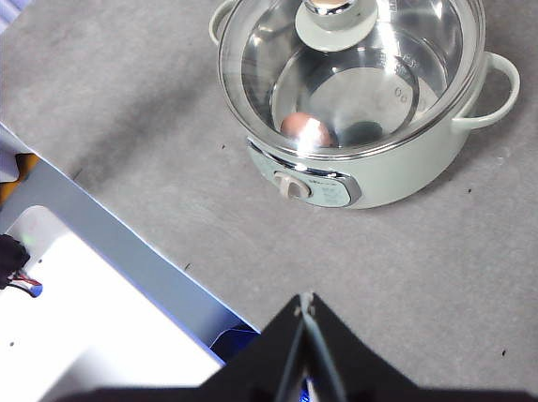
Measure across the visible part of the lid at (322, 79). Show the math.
Real size ~ 22.8 cm
Edges: (220, 79), (471, 79)
Apparent size = 471 - 220 = 251 px
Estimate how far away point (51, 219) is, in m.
0.556
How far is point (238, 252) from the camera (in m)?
0.491
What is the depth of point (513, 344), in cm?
40.1
